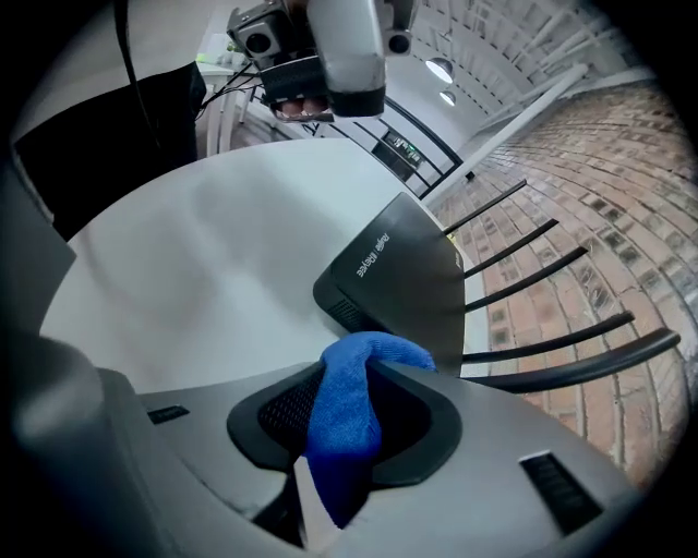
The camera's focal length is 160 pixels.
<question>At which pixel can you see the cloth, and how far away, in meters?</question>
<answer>(346,421), 0.07 m</answer>
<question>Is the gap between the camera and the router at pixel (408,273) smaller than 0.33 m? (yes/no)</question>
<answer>yes</answer>
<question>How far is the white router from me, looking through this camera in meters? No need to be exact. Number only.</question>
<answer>white router not found</answer>
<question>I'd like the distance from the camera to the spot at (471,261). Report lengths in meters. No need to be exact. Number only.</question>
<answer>0.59</answer>
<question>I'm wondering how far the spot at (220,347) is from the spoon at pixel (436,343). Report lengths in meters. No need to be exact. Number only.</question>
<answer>not in this picture</answer>
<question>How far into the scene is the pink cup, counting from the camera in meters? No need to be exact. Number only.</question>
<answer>not visible</answer>
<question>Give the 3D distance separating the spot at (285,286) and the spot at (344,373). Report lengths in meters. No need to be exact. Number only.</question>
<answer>0.09</answer>
